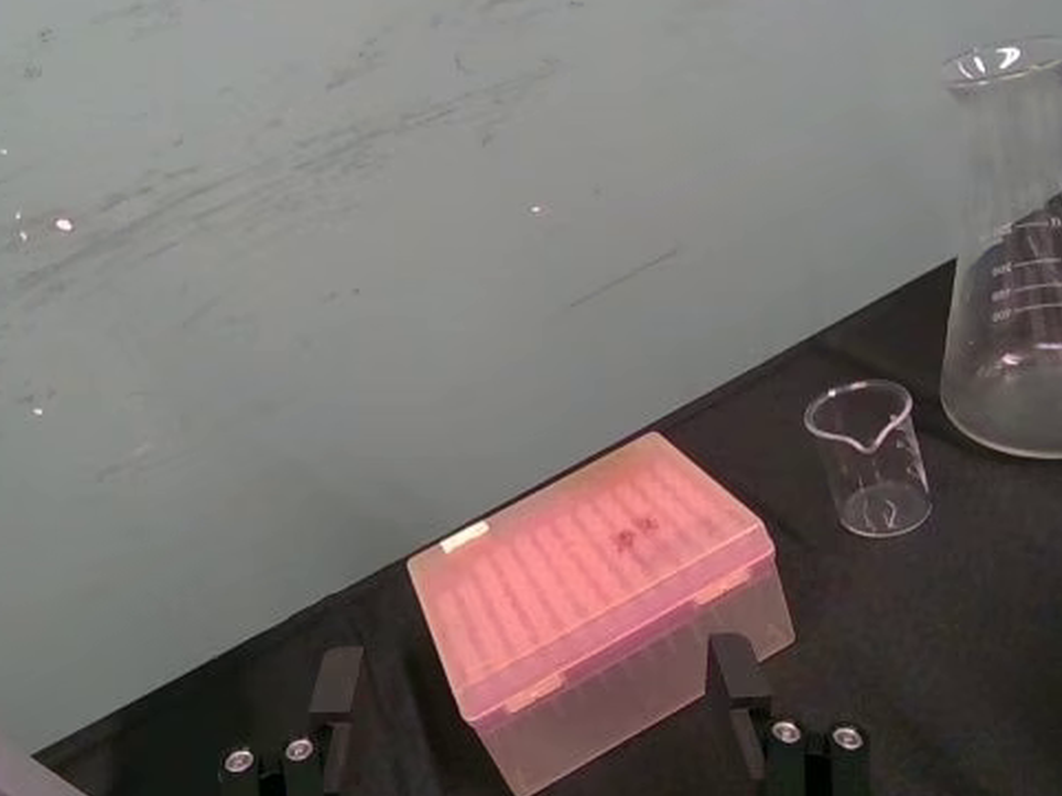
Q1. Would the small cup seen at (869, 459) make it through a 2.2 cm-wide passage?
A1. No.

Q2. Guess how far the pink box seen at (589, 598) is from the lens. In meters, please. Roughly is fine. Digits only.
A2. 0.29

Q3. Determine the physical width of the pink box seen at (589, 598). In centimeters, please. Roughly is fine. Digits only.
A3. 11

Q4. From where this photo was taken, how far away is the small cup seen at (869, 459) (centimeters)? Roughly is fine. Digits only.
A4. 31

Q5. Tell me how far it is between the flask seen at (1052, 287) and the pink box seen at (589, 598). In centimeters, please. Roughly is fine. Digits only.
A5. 20

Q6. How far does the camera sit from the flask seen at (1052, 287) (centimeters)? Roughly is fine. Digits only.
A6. 31

